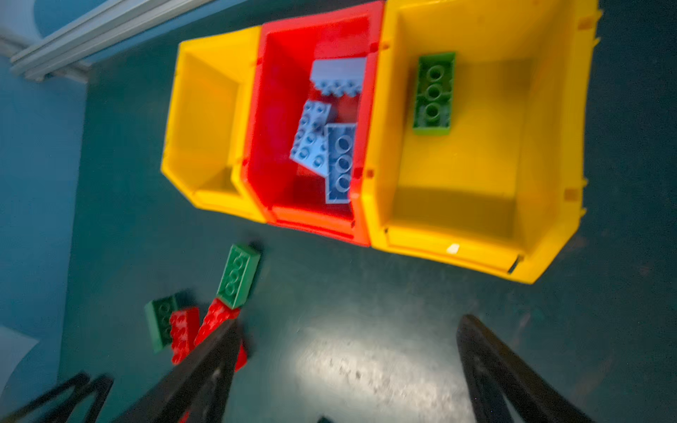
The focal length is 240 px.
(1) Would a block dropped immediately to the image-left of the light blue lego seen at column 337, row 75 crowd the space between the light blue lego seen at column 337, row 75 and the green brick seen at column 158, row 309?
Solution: yes
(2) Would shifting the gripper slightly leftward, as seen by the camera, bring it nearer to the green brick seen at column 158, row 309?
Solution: yes
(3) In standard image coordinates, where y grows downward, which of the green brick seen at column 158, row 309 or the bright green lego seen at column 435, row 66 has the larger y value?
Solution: the green brick
